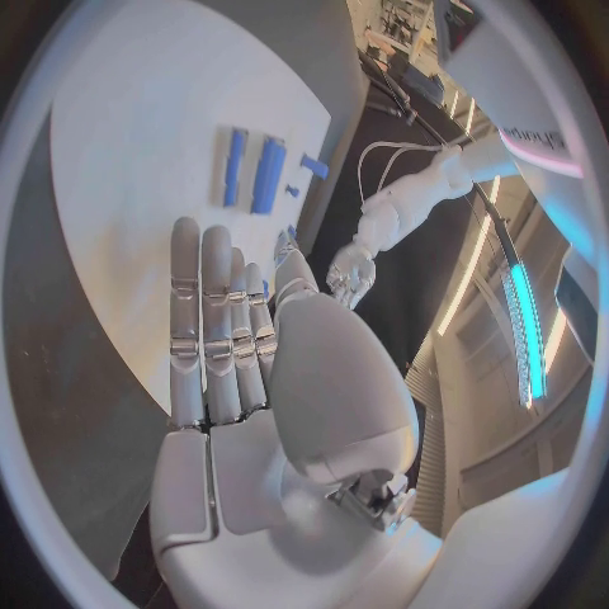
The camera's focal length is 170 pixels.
Is the spot at pixel (421, 329) in front of the spot at pixel (391, 221), as seen from the camera? Write 1 for yes and 0 for no.
0

Need depth of the spot at pixel (391, 301) from the camera. Tell me briefly.
About 40.6 inches from the camera.

Tell me whether the spot at pixel (301, 222) is closer to the camera than the spot at pixel (418, 300). Write 1 for yes and 0 for no.
1

Let me know the depth of the spot at pixel (288, 179). Answer in a sentence.
The camera is 9.3 inches from the spot at pixel (288, 179).

How far apart, point to point, are the spot at pixel (301, 222) and the spot at pixel (391, 221)? Answer in a sentence.
That's roughly 9.4 inches.

Tell me the distance from the camera to the spot at pixel (331, 126). Answer in a sentence.
I'd say 11.7 inches.

Q: distance between the spot at pixel (391, 301) and the spot at pixel (288, 179)? Tell me briefly.
Close to 40.0 inches.

distance from the spot at pixel (418, 300) to the spot at pixel (421, 329)? Answer in a sentence.
It's about 8.3 inches.

